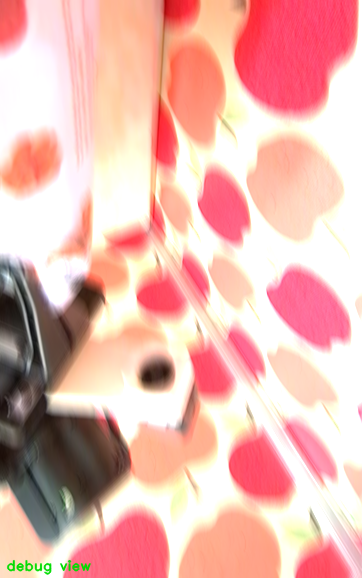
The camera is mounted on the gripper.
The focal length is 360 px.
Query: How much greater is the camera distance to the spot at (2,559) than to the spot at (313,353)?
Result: 15.5 centimeters
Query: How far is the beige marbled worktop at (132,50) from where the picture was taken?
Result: 43.4 centimeters
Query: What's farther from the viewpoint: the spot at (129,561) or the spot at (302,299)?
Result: The spot at (129,561)
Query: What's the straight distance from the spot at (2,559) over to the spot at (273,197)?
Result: 80.4 centimeters
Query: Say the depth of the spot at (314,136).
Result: 35.9 centimeters
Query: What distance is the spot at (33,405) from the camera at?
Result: 21.7 centimeters
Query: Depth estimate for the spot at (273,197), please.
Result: 48.3 centimeters
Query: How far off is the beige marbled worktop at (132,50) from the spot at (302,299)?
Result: 43.3 centimeters
